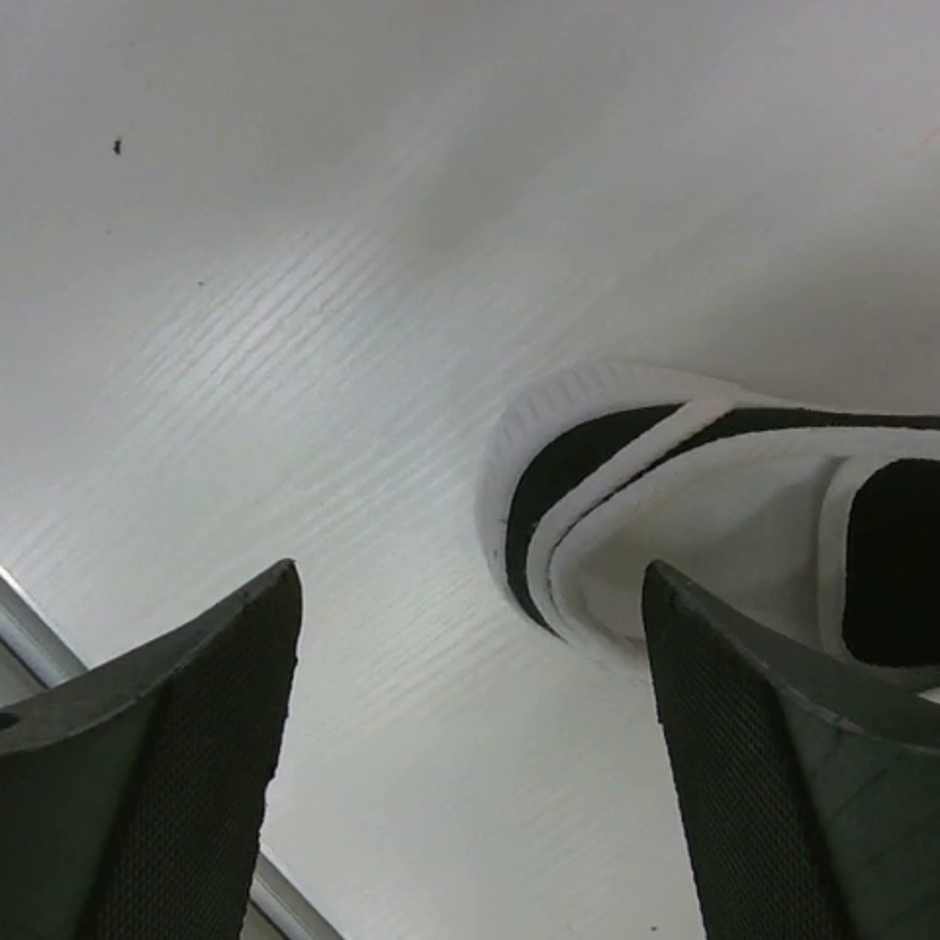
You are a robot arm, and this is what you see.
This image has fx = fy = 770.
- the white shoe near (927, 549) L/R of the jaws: right
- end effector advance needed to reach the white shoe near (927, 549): 0.028 meters
